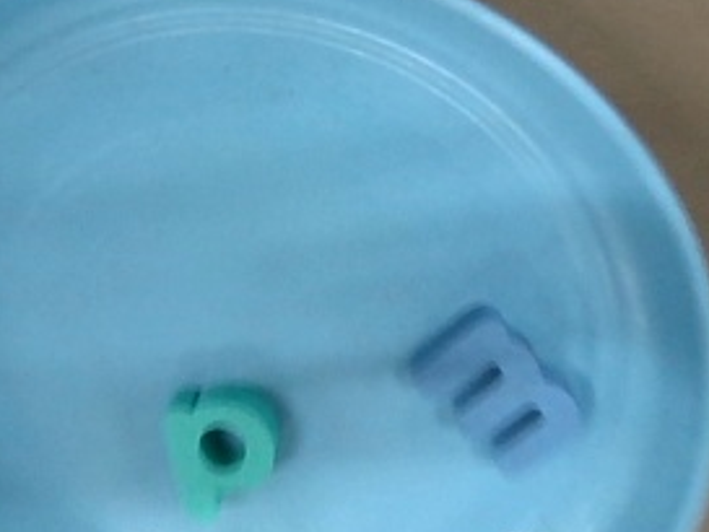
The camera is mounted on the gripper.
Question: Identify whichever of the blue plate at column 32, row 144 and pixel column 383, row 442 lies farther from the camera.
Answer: Pixel column 383, row 442, by depth.

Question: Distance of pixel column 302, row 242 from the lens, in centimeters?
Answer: Roughly 21.6 cm.

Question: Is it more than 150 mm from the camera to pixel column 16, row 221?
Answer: yes

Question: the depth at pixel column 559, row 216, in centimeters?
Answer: Its depth is about 20.9 cm.

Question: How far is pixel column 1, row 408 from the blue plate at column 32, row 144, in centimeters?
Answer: 6.7 cm

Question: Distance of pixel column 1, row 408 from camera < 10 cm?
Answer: no

